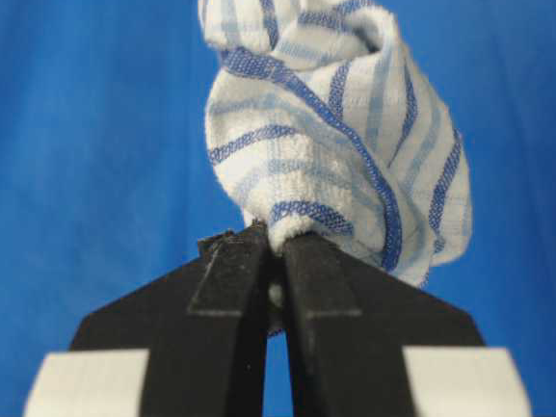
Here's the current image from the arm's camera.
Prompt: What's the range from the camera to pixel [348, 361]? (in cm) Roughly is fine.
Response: 8 cm.

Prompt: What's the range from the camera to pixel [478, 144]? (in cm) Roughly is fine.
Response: 51 cm.

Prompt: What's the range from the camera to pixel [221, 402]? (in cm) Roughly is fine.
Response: 8 cm.

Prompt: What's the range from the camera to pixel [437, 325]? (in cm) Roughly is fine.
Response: 8 cm.

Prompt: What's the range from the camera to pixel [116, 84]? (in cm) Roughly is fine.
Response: 55 cm.

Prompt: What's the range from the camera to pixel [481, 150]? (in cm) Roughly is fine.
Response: 51 cm.

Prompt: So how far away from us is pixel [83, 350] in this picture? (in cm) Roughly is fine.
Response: 8 cm.

